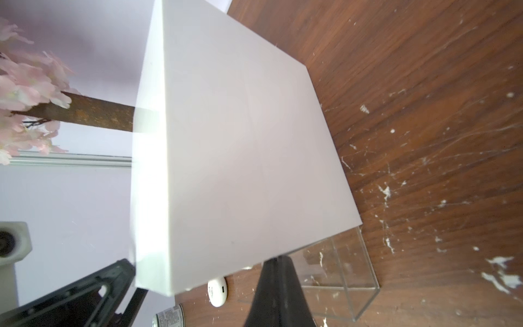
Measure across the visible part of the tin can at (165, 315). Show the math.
Actual size ≈ 6.9 cm
Opposite edges: (155, 315), (183, 315)
Size in the image = 183 − 155 = 28 px
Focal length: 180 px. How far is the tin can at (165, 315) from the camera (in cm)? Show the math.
Distance from the camera = focal length × actual size ÷ size in the image = 180 × 6.9 ÷ 28 = 44.4 cm
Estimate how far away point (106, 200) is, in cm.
63.7
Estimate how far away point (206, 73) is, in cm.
10.8
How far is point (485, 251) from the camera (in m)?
0.105
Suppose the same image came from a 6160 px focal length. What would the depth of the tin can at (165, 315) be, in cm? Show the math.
Distance from the camera = focal length × actual size ÷ size in the image = 6160 × 6.9 ÷ 28 = 1518.0 cm
